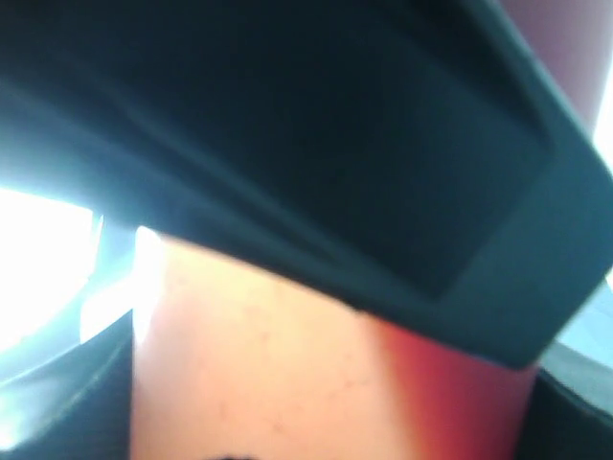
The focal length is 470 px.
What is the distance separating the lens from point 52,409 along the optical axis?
6.7 cm

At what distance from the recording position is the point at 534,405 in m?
0.078
